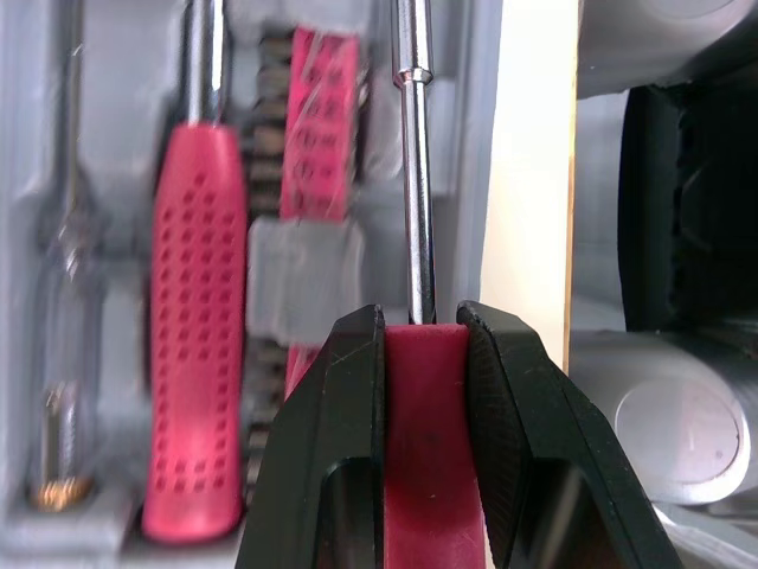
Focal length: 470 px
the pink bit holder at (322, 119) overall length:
47 mm
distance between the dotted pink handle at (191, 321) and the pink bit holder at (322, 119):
60 mm
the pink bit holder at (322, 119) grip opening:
17 mm
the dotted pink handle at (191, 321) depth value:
113 mm
